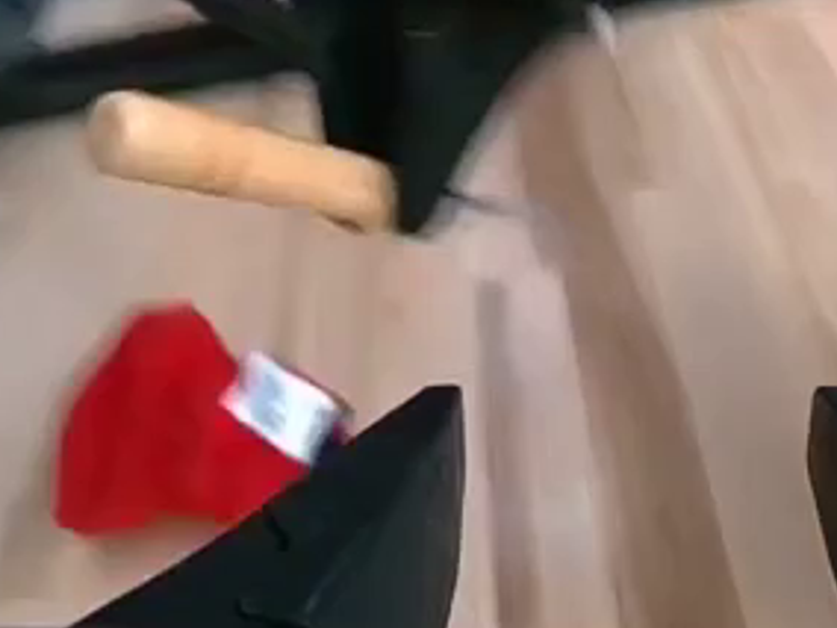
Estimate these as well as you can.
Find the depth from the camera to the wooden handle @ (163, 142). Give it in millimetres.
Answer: About 188 millimetres from the camera.
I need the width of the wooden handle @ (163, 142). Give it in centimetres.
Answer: 1.5 centimetres or so.
